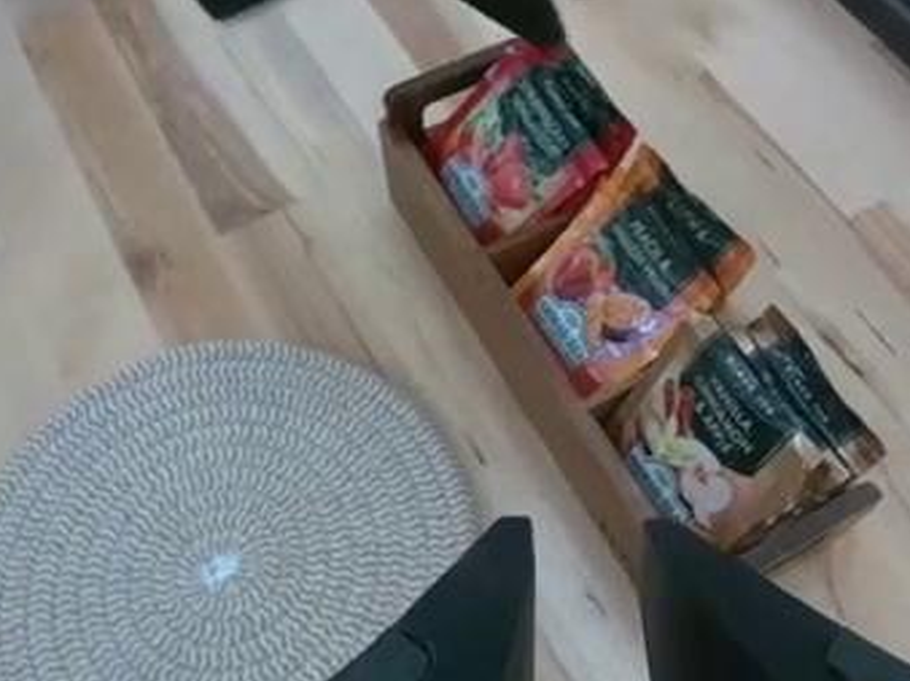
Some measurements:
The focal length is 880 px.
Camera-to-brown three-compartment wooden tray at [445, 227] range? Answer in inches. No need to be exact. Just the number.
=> 14
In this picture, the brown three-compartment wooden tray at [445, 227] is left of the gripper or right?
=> left
